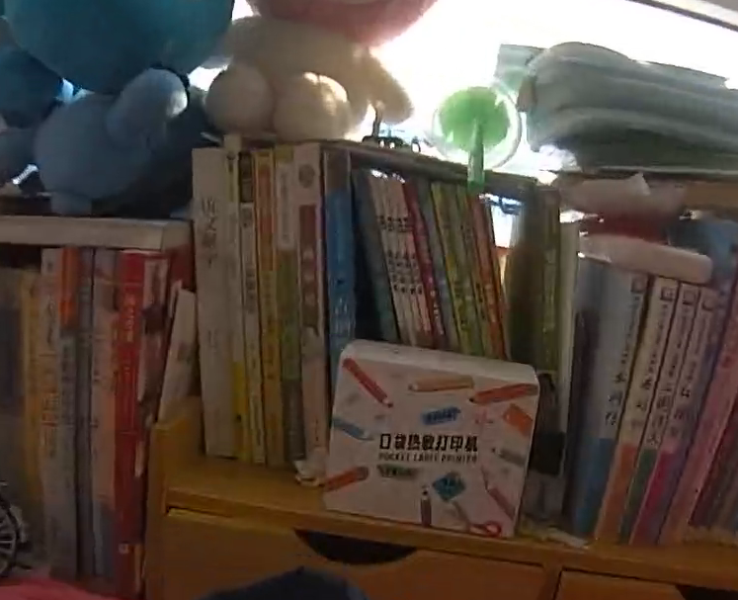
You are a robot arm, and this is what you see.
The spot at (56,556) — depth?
46.5 cm.

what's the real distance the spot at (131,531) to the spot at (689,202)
Around 40.7 cm.

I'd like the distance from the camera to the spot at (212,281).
Around 47.9 cm.

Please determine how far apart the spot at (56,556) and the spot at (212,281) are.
About 22.2 cm.

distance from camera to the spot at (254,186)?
Somewhere near 47.3 cm.

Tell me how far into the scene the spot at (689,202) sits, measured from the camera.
It's about 43.4 cm away.

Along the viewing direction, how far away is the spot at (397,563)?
I'd estimate 42.0 cm.

